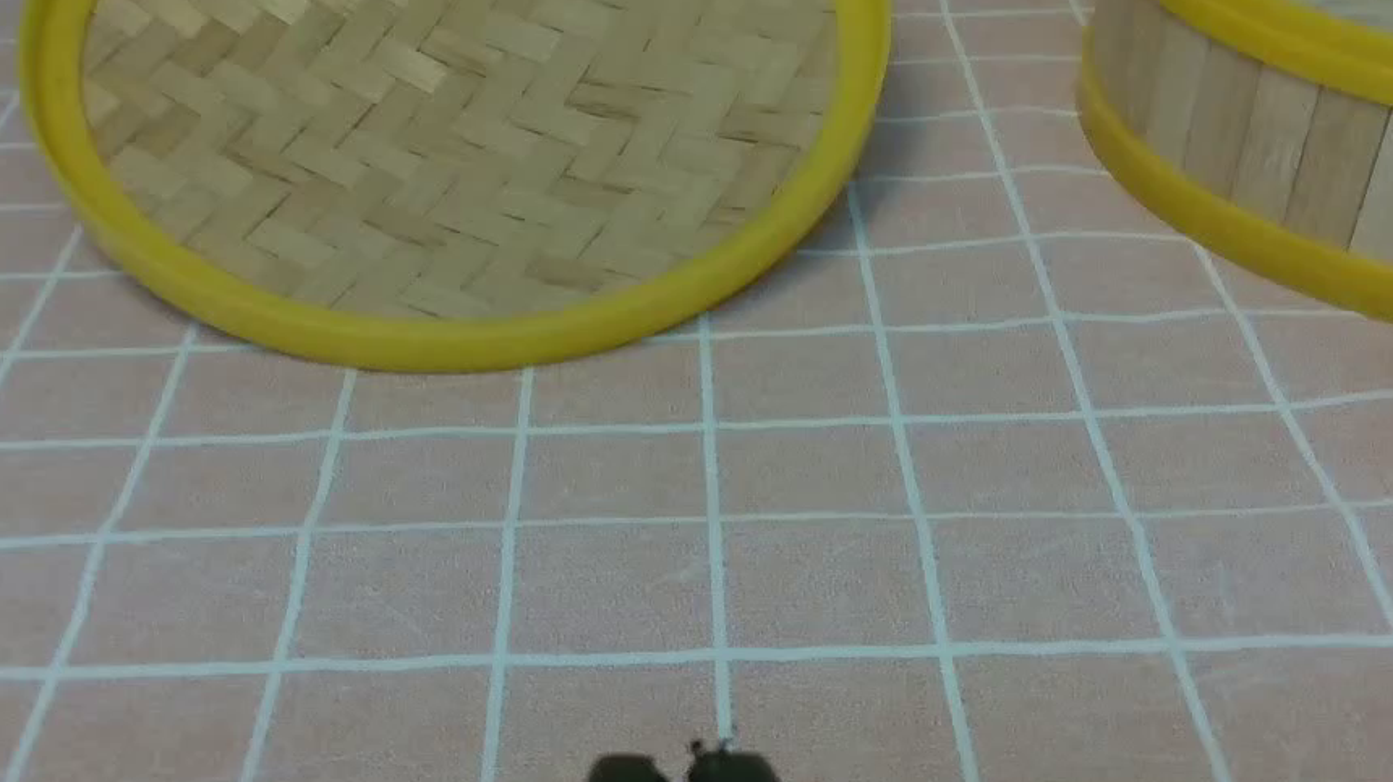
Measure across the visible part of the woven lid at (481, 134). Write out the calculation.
True size ≈ 24.1 cm
Endpoints: (34, 134), (867, 134)
Size in the image = 867 - 34 = 833 px
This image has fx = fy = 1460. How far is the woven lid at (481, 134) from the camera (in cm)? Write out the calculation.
Distance from the camera = focal length × true size / size in the image = 1460 × 24.1 / 833 = 42.2 cm
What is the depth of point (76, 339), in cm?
40.9
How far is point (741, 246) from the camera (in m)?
0.41
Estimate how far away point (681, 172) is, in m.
0.44
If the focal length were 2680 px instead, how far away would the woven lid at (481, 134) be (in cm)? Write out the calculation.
Distance from the camera = focal length × true size / size in the image = 2680 × 24.1 / 833 = 77.5 cm
